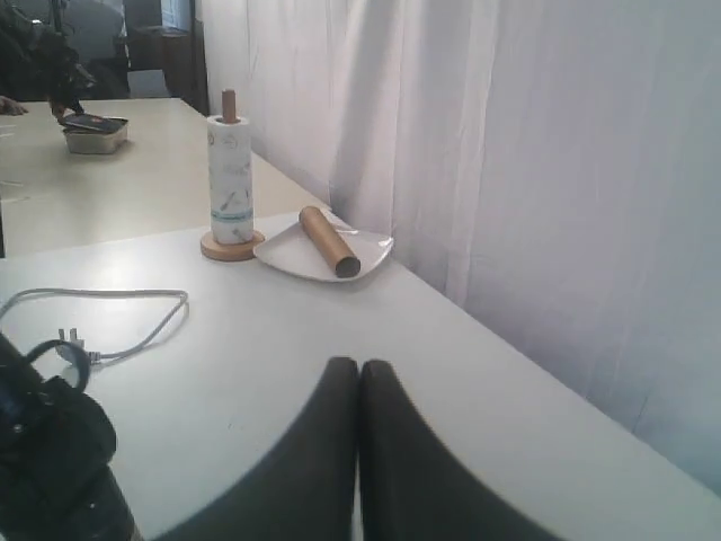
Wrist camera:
The true width of the paper towel roll at (231, 182) is 7.4 centimeters.
Seen from the camera, the white plate at (295, 259) lies at a depth of 106.7 centimeters.
The span of the paper towel roll at (231, 182) along its longest direction is 23.2 centimeters.
Of the plug at (92, 356) and the cardboard tube at (329, 239), the shallower in depth is the plug.
The distance of the plug at (92, 356) from the cardboard tube at (329, 239) is about 45.5 centimeters.
